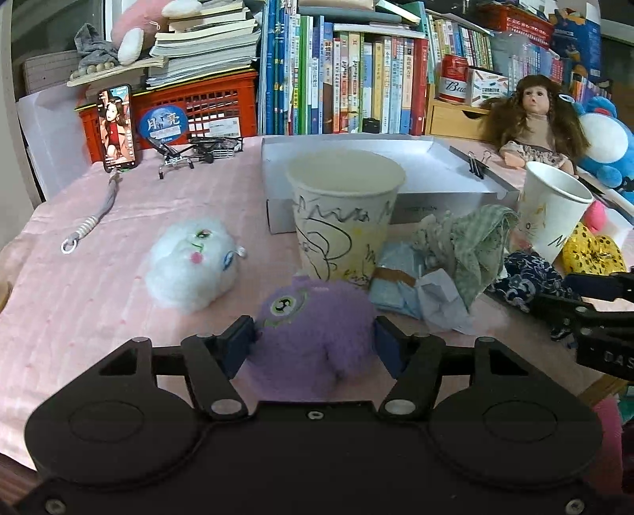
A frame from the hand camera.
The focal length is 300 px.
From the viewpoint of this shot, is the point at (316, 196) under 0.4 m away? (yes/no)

Yes

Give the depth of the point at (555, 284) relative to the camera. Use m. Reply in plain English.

From where the picture was taken, the point at (555, 284) is about 0.167 m away.

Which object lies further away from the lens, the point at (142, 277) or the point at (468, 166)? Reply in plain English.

Given the point at (142, 277) and the point at (468, 166), the farther one from the lens is the point at (468, 166).

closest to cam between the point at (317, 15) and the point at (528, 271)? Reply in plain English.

Between the point at (317, 15) and the point at (528, 271), the one that comes first in depth is the point at (528, 271).

